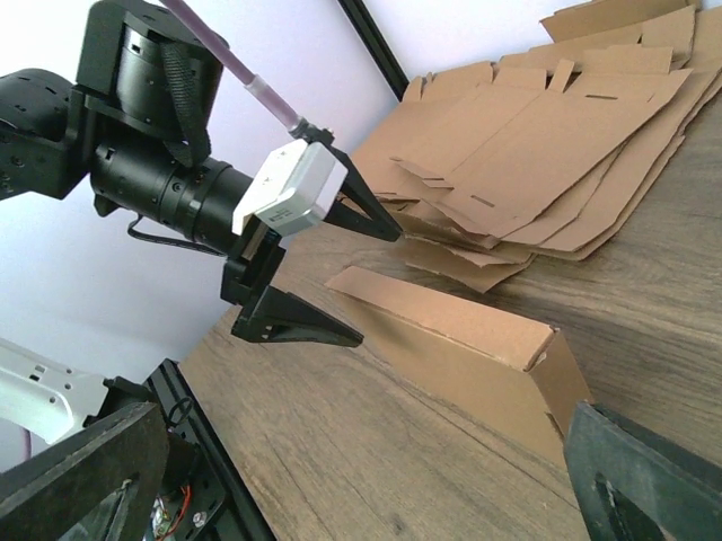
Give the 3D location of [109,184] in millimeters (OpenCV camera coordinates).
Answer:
(-158, -55, 277)

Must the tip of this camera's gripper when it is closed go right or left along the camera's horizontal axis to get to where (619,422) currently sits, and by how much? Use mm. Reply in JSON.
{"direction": "right", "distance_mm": 48}

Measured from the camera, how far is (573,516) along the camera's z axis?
0.926 ft

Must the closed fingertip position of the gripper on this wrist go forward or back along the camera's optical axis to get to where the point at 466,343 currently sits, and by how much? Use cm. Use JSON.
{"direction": "forward", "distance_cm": 15.5}

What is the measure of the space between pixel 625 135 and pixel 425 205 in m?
0.248

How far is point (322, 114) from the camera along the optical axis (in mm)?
880

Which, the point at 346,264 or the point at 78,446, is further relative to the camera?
the point at 346,264

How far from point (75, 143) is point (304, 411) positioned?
350 millimetres

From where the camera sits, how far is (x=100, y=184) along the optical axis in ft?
0.915

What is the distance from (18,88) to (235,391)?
441mm

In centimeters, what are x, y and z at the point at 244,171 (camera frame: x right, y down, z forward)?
(-21.4, -18.4, 82.0)

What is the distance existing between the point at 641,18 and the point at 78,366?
96.4cm

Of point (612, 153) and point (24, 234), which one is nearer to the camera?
point (612, 153)

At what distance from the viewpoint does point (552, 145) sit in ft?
1.741

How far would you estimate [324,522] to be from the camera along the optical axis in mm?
385

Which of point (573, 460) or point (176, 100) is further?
point (176, 100)

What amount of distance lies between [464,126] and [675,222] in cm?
37.5

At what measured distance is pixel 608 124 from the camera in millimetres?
495

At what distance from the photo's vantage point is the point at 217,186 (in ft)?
0.922

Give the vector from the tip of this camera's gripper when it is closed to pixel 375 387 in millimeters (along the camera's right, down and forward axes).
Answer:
(15, 87, 362)

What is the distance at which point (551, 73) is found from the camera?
62.3cm

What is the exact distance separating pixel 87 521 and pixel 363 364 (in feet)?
1.377

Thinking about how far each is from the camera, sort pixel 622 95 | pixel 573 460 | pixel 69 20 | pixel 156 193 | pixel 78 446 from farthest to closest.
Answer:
1. pixel 69 20
2. pixel 622 95
3. pixel 156 193
4. pixel 573 460
5. pixel 78 446

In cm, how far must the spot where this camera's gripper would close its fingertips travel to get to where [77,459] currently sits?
5.4

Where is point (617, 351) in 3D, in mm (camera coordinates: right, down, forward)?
(199, 62, 336)

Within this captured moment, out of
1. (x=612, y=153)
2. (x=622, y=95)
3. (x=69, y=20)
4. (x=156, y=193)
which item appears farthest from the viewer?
(x=69, y=20)

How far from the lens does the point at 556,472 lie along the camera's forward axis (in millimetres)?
305
